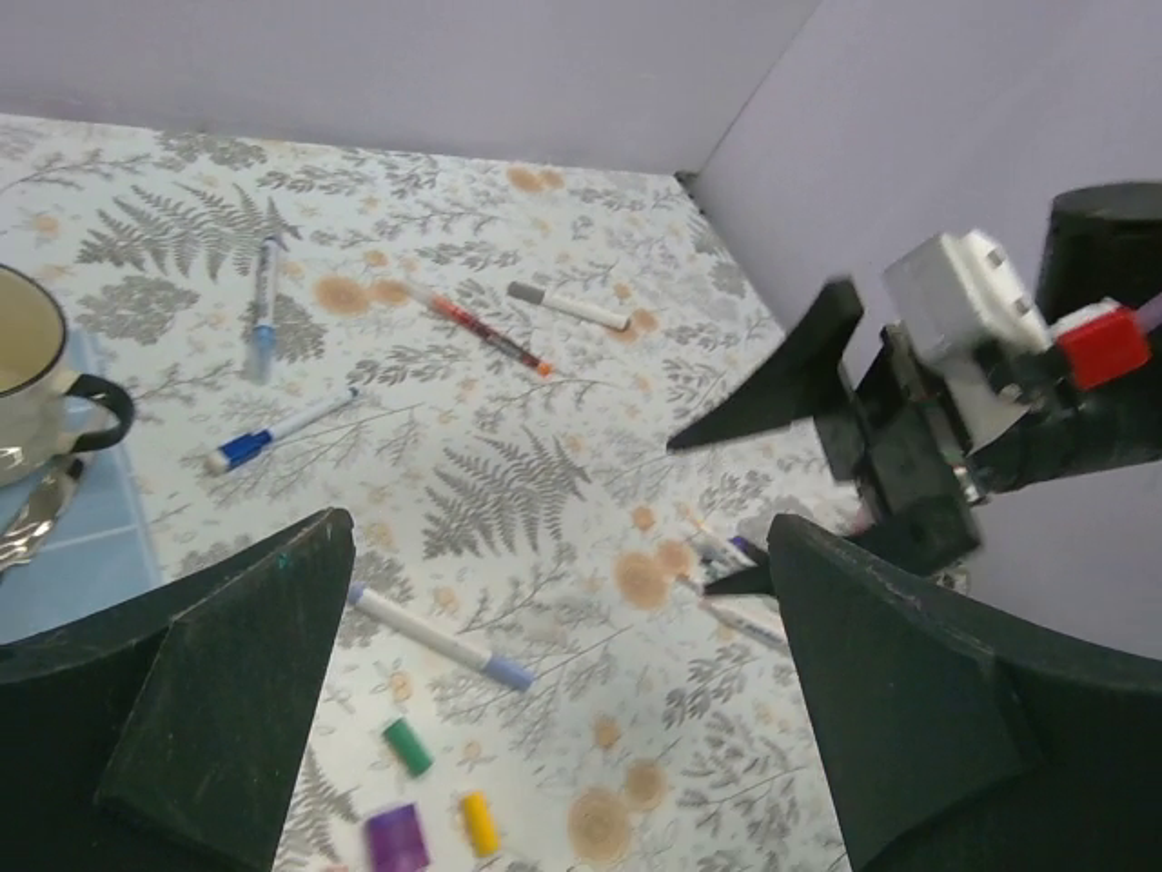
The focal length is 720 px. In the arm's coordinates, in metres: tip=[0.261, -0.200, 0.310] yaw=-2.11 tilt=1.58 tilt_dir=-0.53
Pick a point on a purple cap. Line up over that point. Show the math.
Purple cap: pixel (396, 845)
Going straight down, the gripper lands at: (292, 815)
Error right in the image ≈ 0.051 m
Error up in the image ≈ -0.011 m
Image right, in the arm's axes = (cos(yaw), sin(yaw)) = (cos(-2.11), sin(-2.11)) = (-0.513, -0.858)
Image up, in the arm's axes = (-sin(yaw), cos(yaw)) = (0.858, -0.513)
Move = error right · image right + error up · image up = 0.051 · (-0.513, -0.858) + (-0.011) · (0.858, -0.513) = (-0.036, -0.038) m
New position = tip + move = (0.261, -0.200) + (-0.036, -0.038) = (0.225, -0.238) m
Distance to move = √((-0.036)² + (-0.038)²) = 0.052 m
Lined up before the move (within 0.02 m)? 0.052 ≥ 0.02, so no
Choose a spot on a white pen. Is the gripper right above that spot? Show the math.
White pen: pixel (247, 445)
Going straight down, the gripper lands at: (292, 815)
Error right in the image ≈ -0.078 m
Error up in the image ≈ 0.193 m
Image right, in the arm's axes = (cos(yaw), sin(yaw)) = (cos(-2.11), sin(-2.11)) = (-0.513, -0.858)
Image up, in the arm's axes = (-sin(yaw), cos(yaw)) = (0.858, -0.513)
Move = error right · image right + error up · image up = -0.078 · (-0.513, -0.858) + 0.193 · (0.858, -0.513) = (0.206, -0.032) m
New position = tip + move = (0.261, -0.200) + (0.206, -0.032) = (0.467, -0.232) m
Distance to move = √(0.206² + (-0.032)²) = 0.208 m
Lined up (within 0.02 m)? 0.208 ≥ 0.02, so no
